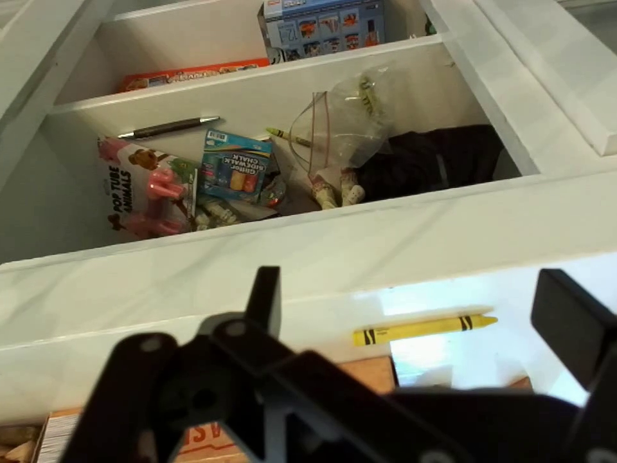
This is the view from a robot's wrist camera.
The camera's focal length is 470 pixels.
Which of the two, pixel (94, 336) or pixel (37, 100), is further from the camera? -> I'd go with pixel (37, 100).
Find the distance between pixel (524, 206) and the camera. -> About 289 mm.
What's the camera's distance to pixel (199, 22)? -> About 813 mm from the camera.
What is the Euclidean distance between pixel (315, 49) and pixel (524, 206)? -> Looks like 595 mm.
